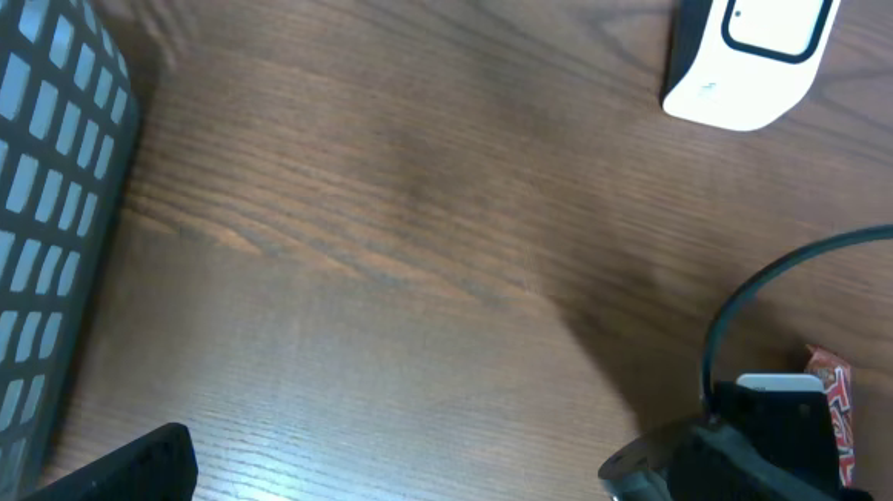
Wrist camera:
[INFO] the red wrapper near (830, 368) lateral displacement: right by 0.313 metres
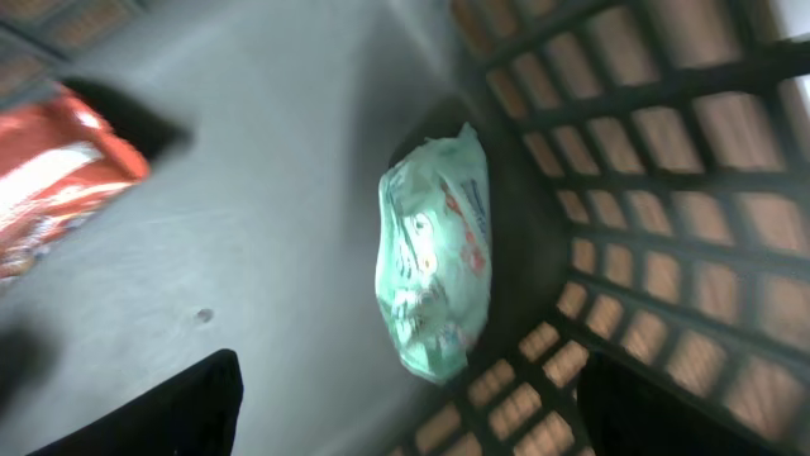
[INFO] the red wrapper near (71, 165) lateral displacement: left by 0.123 metres
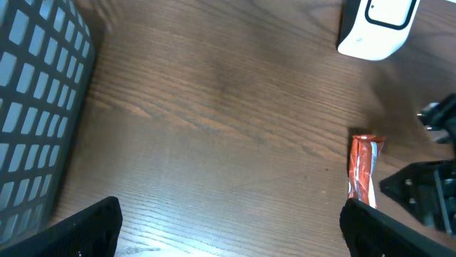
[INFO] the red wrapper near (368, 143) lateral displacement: right by 0.218 metres
